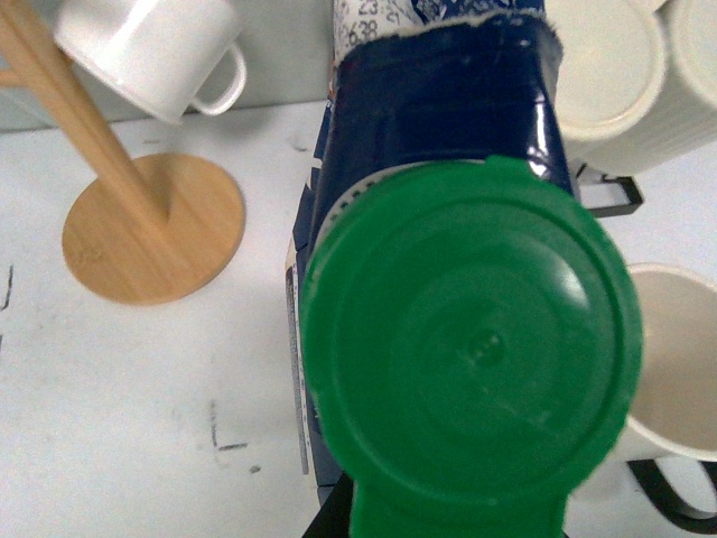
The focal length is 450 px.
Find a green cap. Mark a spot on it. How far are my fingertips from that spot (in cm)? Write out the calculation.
Where the fingertips would meet: at (397, 370), depth ≈ 10.2 cm
Green cap: at (472, 325), depth ≈ 5.6 cm
Ahead = object depth − fingertip depth = 5.6 − 10.2 = -4.6 cm
Right of the fingertips ≈ 0.5 cm
Down from the fingertips ≈ -1.5 cm
Straight-line distance = √(ahead² + right² + down²) = √((-4.6)² + 0.5² + (-1.5)²) = 4.9 cm
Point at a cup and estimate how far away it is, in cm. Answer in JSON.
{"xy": [152, 49], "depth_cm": 20.3}
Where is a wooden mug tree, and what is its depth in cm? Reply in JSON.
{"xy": [155, 226], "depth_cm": 30.7}
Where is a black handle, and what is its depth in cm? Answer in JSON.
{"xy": [683, 510], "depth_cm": 23.0}
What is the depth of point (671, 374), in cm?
26.5
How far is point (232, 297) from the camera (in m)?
0.307
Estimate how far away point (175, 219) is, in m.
0.318
